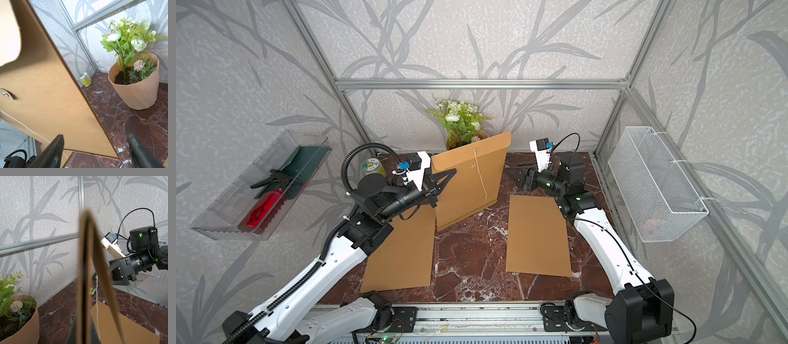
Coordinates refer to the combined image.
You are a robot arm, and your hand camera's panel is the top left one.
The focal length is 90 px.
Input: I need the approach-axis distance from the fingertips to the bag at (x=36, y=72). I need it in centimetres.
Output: 2.7
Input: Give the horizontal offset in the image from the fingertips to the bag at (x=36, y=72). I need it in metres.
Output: left 0.059
